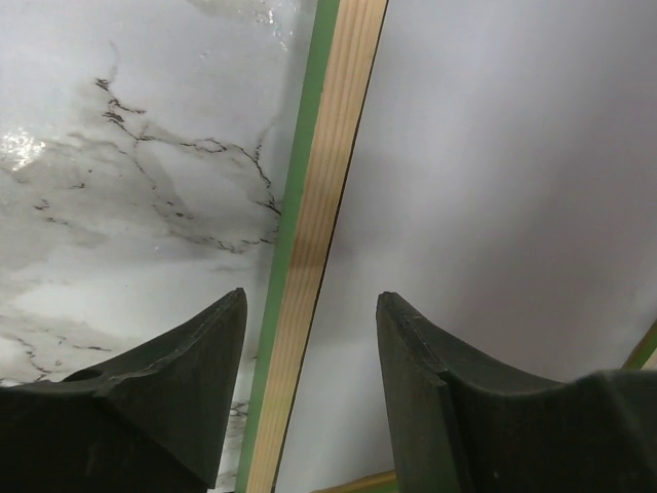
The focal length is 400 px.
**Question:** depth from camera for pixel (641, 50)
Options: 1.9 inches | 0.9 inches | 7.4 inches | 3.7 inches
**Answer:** 7.4 inches

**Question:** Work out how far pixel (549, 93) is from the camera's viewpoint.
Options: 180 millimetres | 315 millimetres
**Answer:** 180 millimetres

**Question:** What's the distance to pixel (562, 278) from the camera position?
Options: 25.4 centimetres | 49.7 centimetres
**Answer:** 25.4 centimetres

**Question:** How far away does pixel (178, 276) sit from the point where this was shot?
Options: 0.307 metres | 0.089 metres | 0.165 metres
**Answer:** 0.165 metres

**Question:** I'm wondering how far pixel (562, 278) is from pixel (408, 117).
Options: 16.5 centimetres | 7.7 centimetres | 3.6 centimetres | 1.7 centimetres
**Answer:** 16.5 centimetres

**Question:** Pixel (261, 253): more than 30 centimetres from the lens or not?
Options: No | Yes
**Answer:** No

